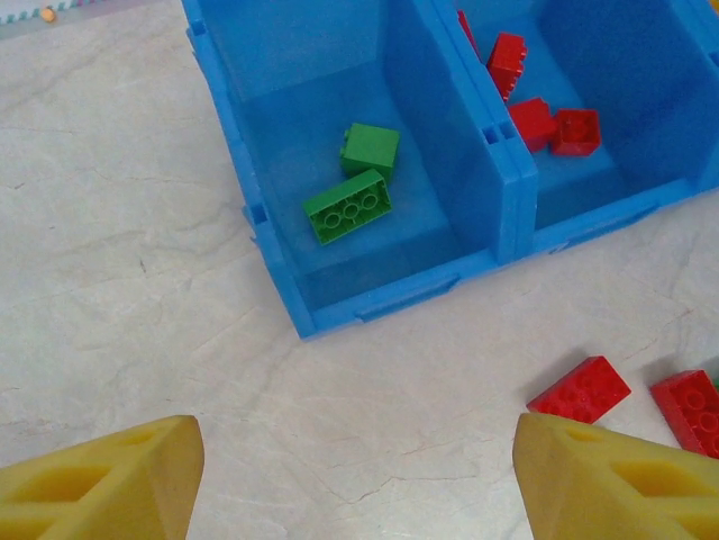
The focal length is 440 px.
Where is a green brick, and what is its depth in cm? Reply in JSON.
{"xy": [357, 201], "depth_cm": 33.9}
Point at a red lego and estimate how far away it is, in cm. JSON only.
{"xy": [592, 387], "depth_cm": 31.0}
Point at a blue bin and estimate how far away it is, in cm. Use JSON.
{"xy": [298, 70], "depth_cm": 37.7}
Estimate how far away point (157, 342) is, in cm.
34.0
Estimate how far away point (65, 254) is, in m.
0.358
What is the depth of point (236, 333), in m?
0.341
